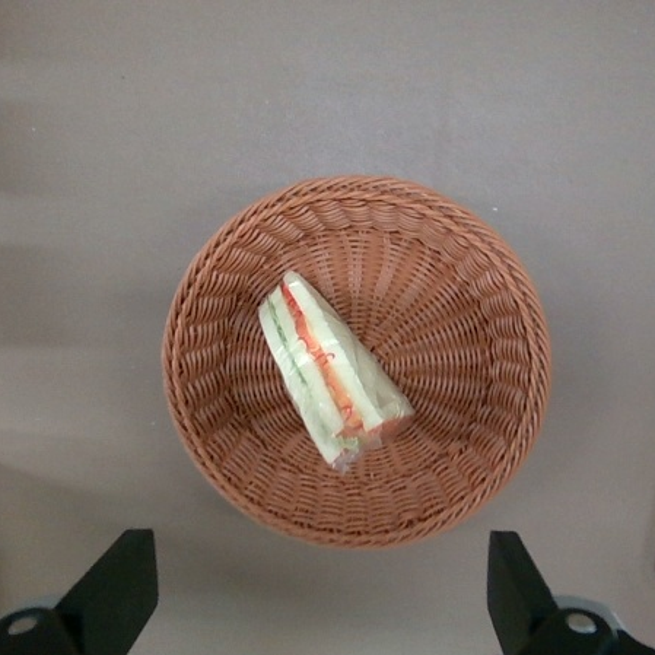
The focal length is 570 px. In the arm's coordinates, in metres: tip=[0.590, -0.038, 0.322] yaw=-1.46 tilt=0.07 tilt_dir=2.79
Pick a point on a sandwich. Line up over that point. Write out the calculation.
Sandwich: pixel (350, 404)
Where the gripper would land: (358, 358)
Offset right in the picture ≈ -0.005 m
Offset up in the picture ≈ -0.024 m
Picture right, in the arm's axes = (cos(yaw), sin(yaw)) = (cos(-1.46), sin(-1.46)) = (0.111, -0.994)
Picture up, in the arm's axes = (-sin(yaw), cos(yaw)) = (0.994, 0.111)
Move = offset right × picture right + offset up × picture up = -0.005 × (0.111, -0.994) + (-0.024) × (0.994, 0.111) = (-0.024, 0.002) m
Goal = tip + move = (0.590, -0.038) + (-0.024, 0.002) = (0.566, -0.036) m
Length of the move = √((-0.024)² + 0.002²) = 0.024 m
Lined up already (within 0.02 m)? 0.024 ≥ 0.02, so no
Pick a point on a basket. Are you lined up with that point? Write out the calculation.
Basket: pixel (428, 285)
Where the gripper would land: (358, 358)
Offset right in the picture ≈ 0.053 m
Offset up in the picture ≈ 0.042 m
Picture right, in the arm's axes = (cos(yaw), sin(yaw)) = (cos(-1.46), sin(-1.46)) = (0.111, -0.994)
Picture up, in the arm's axes = (-sin(yaw), cos(yaw)) = (0.994, 0.111)
Move = offset right × picture right + offset up × picture up = 0.053 × (0.111, -0.994) + 0.042 × (0.994, 0.111) = (0.048, -0.048) m
Goal = tip + move = (0.590, -0.038) + (0.048, -0.048) = (0.638, -0.086) m
Length of the move = √(0.048² + (-0.048)²) = 0.068 m
Lined up (within 0.02 m)? 0.068 ≥ 0.02, so no
